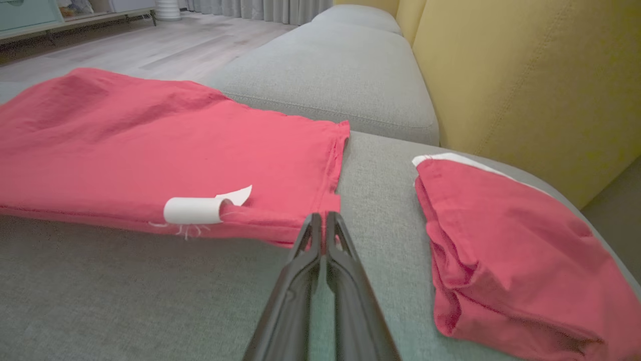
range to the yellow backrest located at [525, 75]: 383 mm
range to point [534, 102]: 392 mm
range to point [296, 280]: 72 mm
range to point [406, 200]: 246 mm
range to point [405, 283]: 179 mm
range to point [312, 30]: 951 mm
